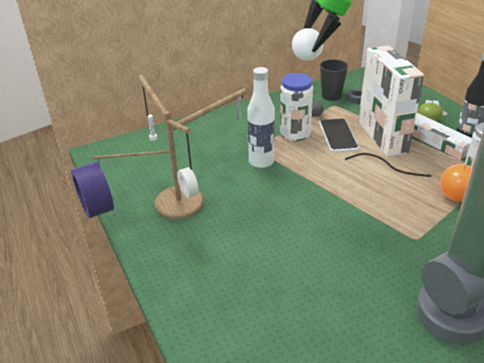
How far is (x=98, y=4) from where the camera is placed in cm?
129.0

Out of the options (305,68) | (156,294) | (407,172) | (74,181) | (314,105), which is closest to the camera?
(156,294)

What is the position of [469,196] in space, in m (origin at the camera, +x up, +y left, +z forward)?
(-0.020, -0.307, 0.705)

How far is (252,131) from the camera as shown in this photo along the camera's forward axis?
1.168 meters

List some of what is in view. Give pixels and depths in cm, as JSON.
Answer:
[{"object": "box", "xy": [441, 137], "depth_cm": 123.5}]

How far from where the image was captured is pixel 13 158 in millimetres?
2915

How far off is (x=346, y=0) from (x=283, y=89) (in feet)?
1.198

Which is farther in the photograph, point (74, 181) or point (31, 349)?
point (31, 349)

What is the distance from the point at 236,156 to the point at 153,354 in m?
0.967

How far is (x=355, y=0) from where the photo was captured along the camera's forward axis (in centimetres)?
165.0

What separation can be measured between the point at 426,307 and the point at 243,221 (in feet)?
1.286

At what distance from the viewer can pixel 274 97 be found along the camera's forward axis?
149.4cm

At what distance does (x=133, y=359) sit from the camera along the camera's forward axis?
73.25 inches

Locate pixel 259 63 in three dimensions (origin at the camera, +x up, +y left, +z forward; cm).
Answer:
(36.4, -5.5, 160.7)

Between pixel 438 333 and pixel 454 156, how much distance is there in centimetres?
53.4

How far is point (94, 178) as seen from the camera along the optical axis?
0.949 metres

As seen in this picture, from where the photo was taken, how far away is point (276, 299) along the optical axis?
90.5 cm

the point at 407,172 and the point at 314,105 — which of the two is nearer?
the point at 407,172
